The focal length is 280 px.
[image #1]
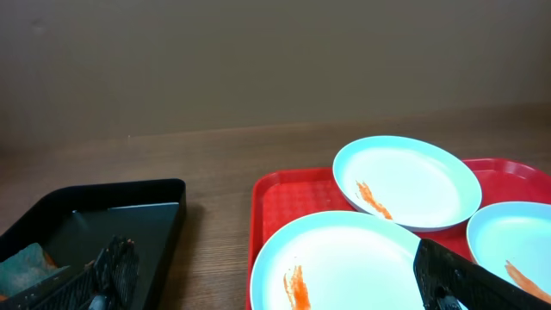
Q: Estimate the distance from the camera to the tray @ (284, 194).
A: 39.9 centimeters.
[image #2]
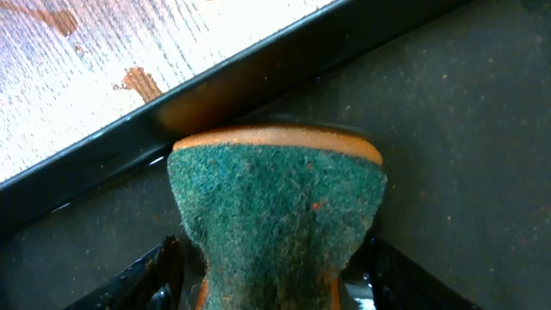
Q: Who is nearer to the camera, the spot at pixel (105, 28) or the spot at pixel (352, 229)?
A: The spot at pixel (352, 229).
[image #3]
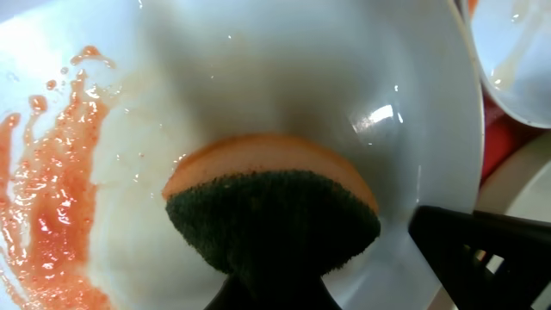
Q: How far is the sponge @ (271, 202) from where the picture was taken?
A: 6.6 centimeters.
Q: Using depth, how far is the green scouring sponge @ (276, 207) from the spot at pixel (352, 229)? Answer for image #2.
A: 2.2 centimeters.
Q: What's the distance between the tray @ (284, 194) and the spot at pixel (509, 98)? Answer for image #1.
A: 61.4 centimeters.
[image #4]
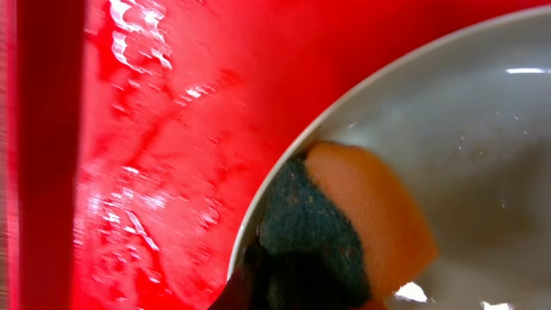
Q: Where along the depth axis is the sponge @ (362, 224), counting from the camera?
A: 8.2 centimeters.
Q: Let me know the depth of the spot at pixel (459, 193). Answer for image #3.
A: 11.0 centimeters.
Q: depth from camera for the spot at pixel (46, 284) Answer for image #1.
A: 6.3 centimeters.
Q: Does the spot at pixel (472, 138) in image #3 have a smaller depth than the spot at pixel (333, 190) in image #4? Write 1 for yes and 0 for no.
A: 0
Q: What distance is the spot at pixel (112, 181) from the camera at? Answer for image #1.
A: 46.0 centimeters.
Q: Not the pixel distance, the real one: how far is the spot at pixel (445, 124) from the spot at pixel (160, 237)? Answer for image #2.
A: 11.0 centimeters.
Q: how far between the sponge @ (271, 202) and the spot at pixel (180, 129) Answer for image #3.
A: 3.5 centimeters.
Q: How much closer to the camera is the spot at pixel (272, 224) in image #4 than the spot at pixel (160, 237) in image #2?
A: 2.5 centimeters.
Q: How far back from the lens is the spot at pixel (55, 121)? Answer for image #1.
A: 58.4 centimeters.
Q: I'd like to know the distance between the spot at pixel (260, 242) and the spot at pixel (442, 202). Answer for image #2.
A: 6.7 centimeters.
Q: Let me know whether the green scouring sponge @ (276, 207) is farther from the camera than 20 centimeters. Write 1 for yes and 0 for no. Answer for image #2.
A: 0
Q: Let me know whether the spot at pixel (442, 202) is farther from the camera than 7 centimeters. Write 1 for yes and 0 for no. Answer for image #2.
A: 1
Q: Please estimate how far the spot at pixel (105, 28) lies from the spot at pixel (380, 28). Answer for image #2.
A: 9.3 centimeters.
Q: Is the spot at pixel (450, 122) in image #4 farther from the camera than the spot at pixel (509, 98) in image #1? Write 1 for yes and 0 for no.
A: 0
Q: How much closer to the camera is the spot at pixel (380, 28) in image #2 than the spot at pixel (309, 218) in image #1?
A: 23.4 centimeters.
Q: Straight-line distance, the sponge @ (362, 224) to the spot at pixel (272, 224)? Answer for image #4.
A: 2.6 centimeters.
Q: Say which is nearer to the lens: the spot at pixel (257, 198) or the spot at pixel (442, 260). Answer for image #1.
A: The spot at pixel (442, 260).
